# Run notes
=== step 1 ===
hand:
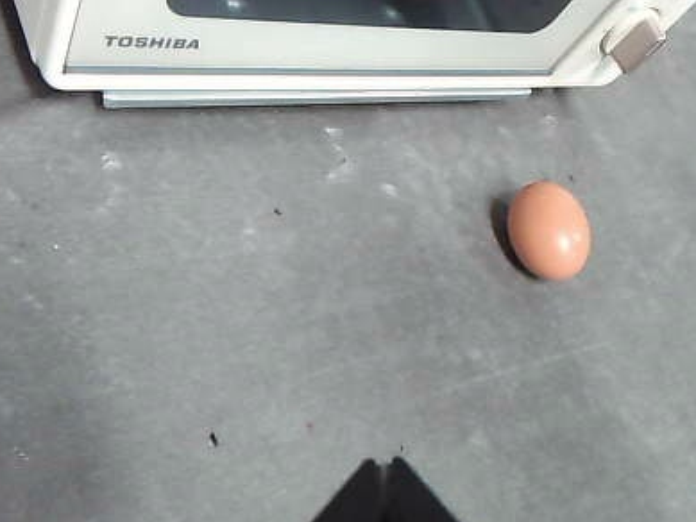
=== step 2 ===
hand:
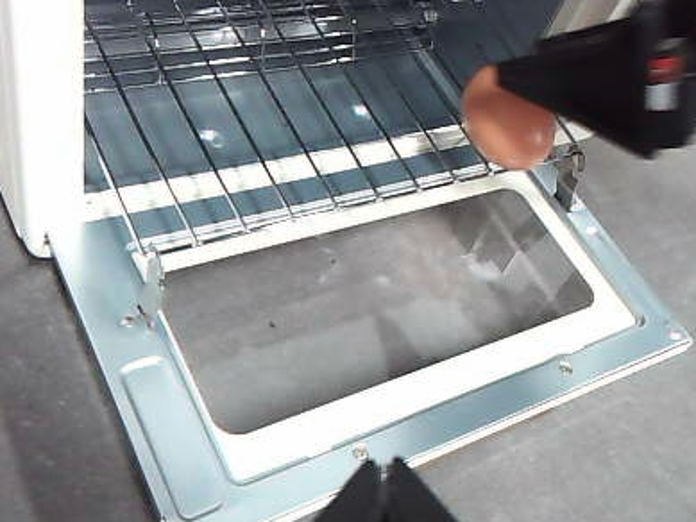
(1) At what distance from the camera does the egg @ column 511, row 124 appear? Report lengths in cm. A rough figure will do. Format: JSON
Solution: {"value_cm": 41}
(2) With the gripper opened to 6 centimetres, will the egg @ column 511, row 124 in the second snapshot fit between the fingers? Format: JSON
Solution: {"value": true}
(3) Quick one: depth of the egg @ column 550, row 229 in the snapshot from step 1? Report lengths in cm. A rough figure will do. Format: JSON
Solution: {"value_cm": 45}
